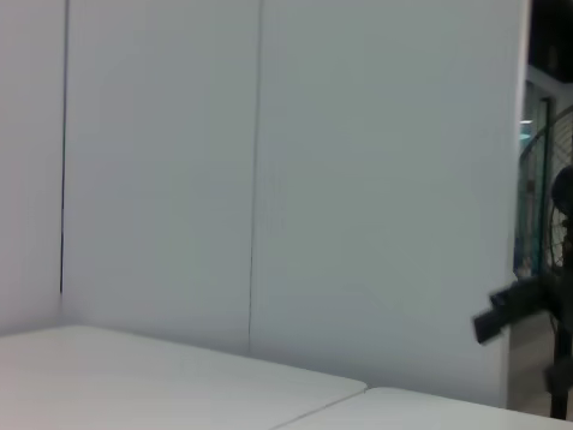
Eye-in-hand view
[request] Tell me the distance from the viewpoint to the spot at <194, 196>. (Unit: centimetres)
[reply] approx. 117.2 cm
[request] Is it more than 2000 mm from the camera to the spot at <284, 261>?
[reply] no
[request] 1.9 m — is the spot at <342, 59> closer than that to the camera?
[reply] yes
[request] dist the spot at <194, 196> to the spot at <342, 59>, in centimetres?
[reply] approx. 32.6 cm
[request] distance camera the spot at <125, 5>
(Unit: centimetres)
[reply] approx. 123.5 cm
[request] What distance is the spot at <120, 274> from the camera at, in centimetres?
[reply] approx. 124.9 cm
